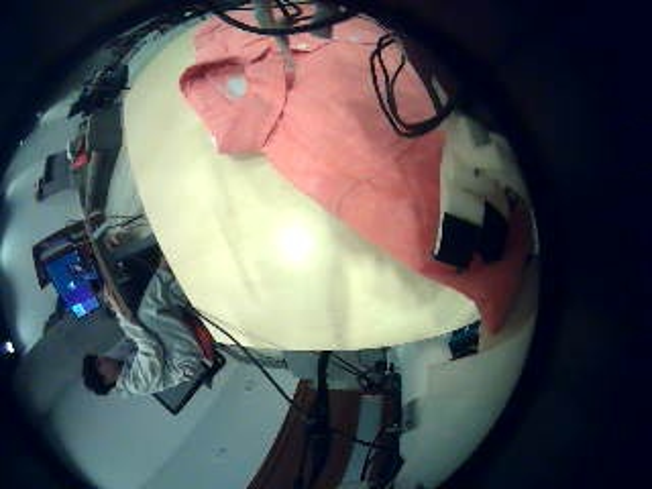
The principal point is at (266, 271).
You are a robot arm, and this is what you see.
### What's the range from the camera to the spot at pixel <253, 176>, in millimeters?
145 mm

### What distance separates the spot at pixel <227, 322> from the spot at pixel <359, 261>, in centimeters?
25.5 cm

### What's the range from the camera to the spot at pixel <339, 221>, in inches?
5.2 in

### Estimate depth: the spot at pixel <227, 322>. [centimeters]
28.9 cm

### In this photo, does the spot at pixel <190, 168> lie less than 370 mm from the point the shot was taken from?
yes

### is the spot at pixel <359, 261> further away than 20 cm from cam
no

